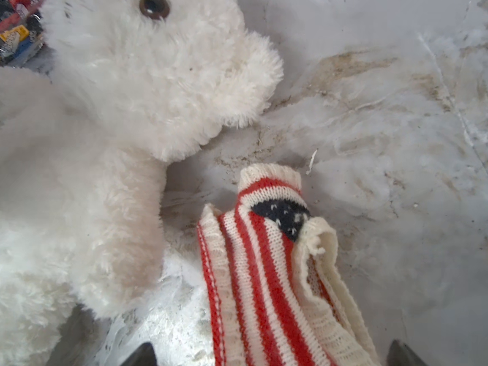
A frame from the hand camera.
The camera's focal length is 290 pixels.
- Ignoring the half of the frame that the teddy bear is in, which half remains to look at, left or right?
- Right
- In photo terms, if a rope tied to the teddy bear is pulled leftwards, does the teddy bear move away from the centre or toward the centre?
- Away from the centre
